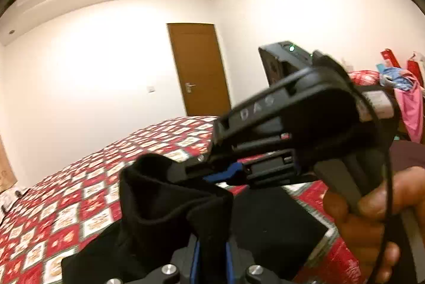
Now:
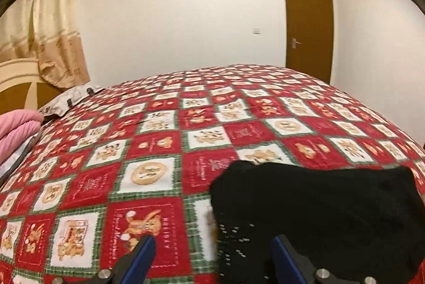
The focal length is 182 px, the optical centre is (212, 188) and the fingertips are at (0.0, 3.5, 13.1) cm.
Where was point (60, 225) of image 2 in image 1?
out of view
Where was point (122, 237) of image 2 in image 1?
out of view
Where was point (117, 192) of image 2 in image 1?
out of view
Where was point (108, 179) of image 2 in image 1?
[36, 276]
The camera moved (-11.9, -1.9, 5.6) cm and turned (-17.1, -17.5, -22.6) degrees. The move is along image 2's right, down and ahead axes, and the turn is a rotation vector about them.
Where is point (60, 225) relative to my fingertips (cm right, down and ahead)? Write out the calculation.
Same point in image 1: out of view, so can't triangulate
Estimated depth ≈ 17.9 cm
Right of the camera ≈ -20.6 cm
Down from the camera ≈ 5.1 cm
From the fingertips = (right, down, depth) − fingertips = (-20.6, 5.1, 17.9) − (0.0, 3.5, 13.1) = (-20.6, 1.6, 4.8) cm
Between the fingers? no
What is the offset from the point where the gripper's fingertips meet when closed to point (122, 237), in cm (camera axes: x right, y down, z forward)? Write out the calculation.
Same point in image 1: out of view, so can't triangulate
Estimated depth ≈ 17.1 cm
Right of the camera ≈ -9.5 cm
Down from the camera ≈ 5.3 cm
From the fingertips = (right, down, depth) − fingertips = (-9.5, 5.3, 17.1) − (0.0, 3.5, 13.1) = (-9.5, 1.8, 4.0) cm
Between the fingers? no
